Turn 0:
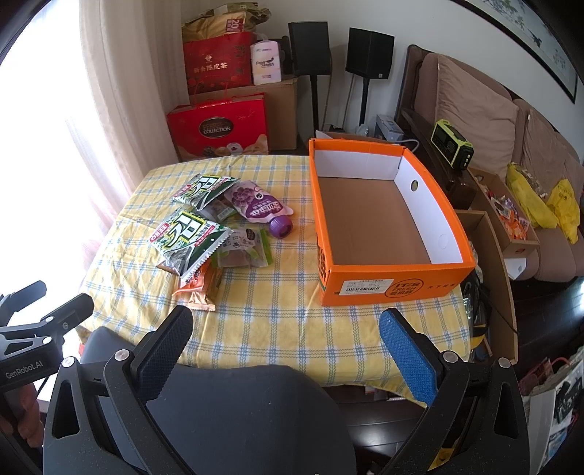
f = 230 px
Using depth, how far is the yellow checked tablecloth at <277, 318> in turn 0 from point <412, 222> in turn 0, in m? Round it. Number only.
0.25
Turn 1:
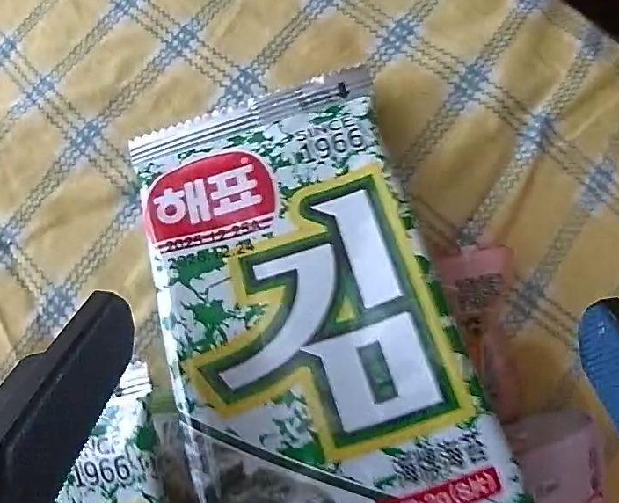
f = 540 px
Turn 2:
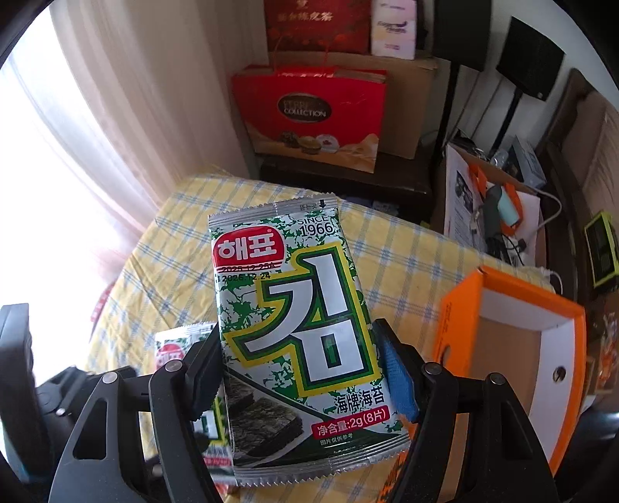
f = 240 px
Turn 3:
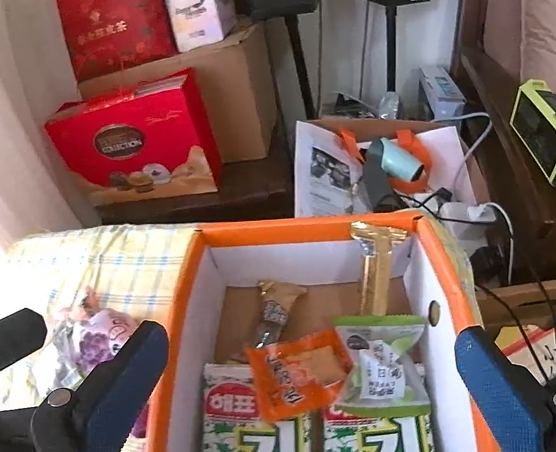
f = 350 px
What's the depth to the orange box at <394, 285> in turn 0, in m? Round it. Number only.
0.20
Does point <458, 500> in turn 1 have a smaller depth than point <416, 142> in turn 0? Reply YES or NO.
YES
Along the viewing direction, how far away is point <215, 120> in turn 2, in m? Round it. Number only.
0.36
